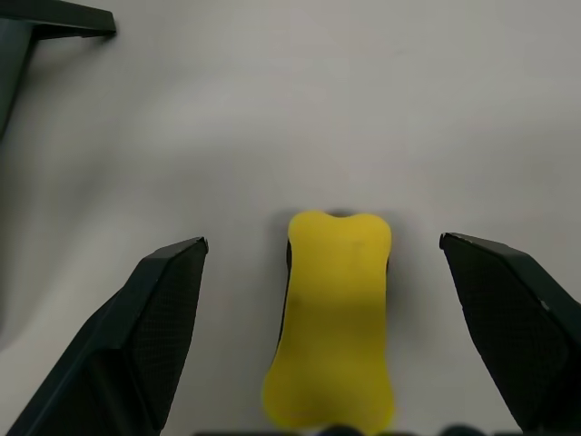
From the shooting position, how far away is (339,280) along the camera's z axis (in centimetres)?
11.8

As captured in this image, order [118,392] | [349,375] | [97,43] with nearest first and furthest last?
[118,392] < [349,375] < [97,43]

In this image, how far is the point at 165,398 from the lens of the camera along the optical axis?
7.2cm

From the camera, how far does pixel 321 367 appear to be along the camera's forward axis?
107mm

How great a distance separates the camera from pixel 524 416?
0.069 m

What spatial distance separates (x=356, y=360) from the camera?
108 millimetres

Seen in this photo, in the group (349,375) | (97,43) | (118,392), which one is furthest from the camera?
(97,43)

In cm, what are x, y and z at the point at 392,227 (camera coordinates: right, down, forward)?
(4.1, 0.4, 13.9)

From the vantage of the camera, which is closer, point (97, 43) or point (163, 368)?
point (163, 368)

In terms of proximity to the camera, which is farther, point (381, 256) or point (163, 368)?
point (381, 256)

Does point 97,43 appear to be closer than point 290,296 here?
No

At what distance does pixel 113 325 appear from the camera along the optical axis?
2.41 inches

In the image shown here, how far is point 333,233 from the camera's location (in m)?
0.125

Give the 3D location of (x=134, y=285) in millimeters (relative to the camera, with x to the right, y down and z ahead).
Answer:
(-29, 13, 69)

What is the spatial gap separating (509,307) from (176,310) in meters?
0.070

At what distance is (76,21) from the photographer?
6.29 inches

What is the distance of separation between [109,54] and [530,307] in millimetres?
203

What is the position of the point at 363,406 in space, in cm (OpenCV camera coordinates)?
(2.2, 5.4, 10.2)

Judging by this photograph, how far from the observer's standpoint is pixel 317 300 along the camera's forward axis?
0.115m

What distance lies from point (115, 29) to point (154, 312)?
173 millimetres
